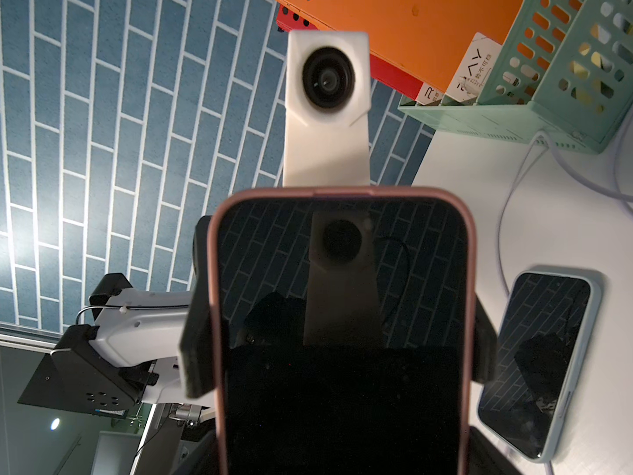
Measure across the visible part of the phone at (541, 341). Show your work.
Real span ~ 15.0 cm
Opposite edges: (511, 446), (563, 270)
Apparent span = sqrt((563 - 511)**2 + (446 - 270)**2) = 184 px
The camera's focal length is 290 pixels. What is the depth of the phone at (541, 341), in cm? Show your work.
Distance from the camera = focal length * real span / apparent span = 290 * 15.0 / 184 = 23.6 cm
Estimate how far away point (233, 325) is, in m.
0.08
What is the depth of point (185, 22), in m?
0.46
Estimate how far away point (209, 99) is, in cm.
50.6
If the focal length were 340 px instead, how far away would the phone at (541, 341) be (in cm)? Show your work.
Distance from the camera = focal length * real span / apparent span = 340 * 15.0 / 184 = 27.7 cm
